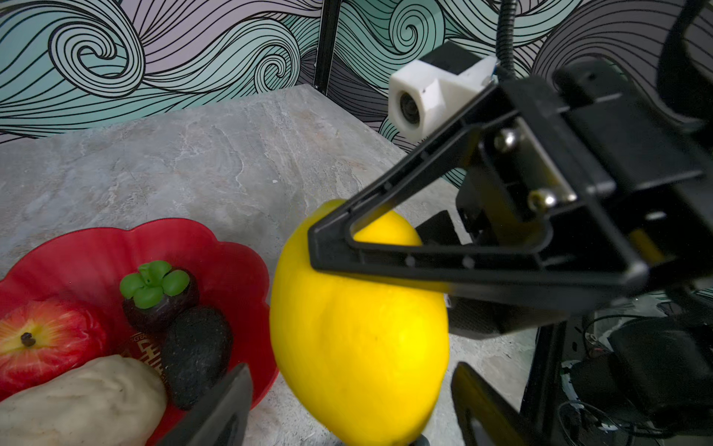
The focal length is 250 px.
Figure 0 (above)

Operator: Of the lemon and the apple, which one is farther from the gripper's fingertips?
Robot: the apple
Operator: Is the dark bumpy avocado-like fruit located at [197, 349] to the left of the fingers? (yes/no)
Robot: yes
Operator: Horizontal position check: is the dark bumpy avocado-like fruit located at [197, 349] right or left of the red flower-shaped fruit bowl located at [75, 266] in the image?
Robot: right
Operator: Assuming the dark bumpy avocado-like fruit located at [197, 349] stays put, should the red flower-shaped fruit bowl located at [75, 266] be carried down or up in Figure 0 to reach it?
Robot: down
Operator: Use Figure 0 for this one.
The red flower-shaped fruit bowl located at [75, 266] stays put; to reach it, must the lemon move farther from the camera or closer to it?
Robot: farther
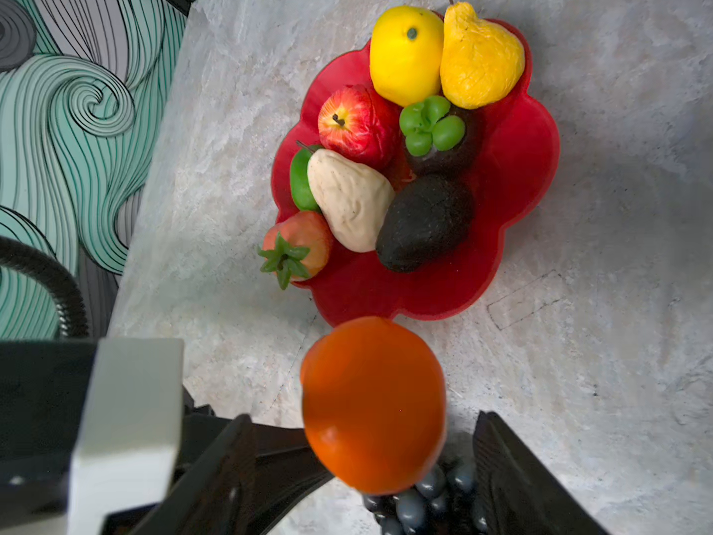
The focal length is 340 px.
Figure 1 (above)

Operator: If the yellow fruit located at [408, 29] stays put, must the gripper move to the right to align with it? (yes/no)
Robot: yes
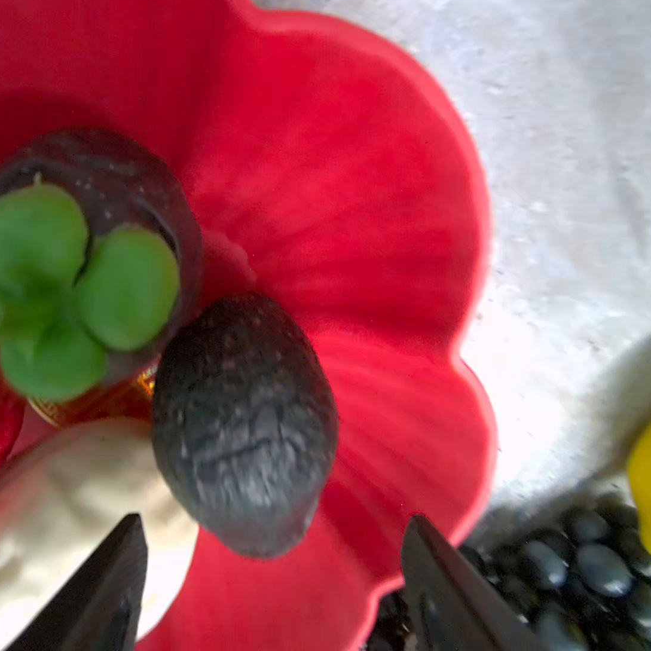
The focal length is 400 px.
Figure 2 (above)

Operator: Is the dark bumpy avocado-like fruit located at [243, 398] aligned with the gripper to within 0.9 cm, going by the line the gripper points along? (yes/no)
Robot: no
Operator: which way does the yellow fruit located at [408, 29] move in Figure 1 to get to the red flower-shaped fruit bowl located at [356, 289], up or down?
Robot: down
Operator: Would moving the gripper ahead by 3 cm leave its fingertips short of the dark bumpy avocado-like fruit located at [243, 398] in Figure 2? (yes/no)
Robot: no
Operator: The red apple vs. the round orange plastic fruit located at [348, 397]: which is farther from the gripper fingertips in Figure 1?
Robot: the red apple
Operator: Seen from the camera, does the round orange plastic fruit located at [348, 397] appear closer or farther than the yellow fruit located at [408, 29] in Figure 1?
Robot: closer
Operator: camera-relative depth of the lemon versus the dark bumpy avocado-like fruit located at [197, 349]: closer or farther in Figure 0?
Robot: closer
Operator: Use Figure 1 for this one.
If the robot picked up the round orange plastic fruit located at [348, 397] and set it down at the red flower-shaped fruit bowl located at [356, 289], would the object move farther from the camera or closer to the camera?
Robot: farther
